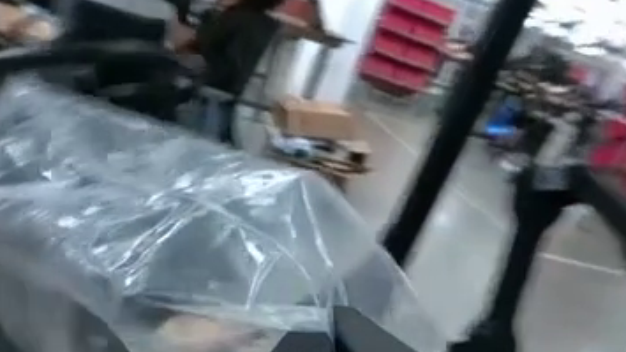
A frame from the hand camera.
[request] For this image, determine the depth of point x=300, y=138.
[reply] 401.2cm.
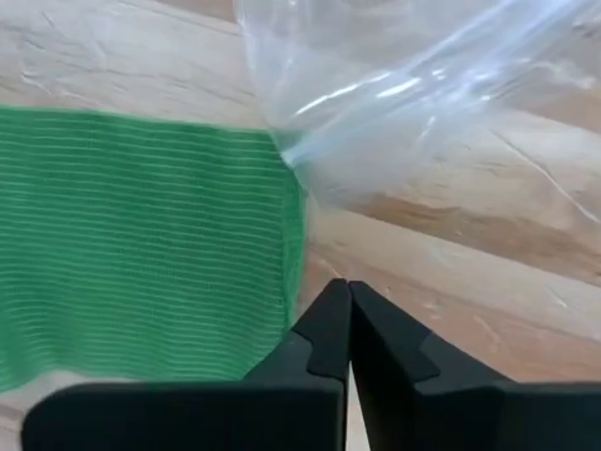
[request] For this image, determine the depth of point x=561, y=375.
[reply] 13.8cm.
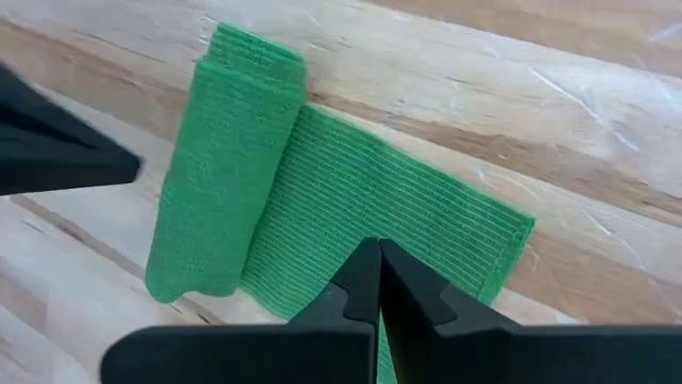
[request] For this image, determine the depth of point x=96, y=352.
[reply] 23.2cm.
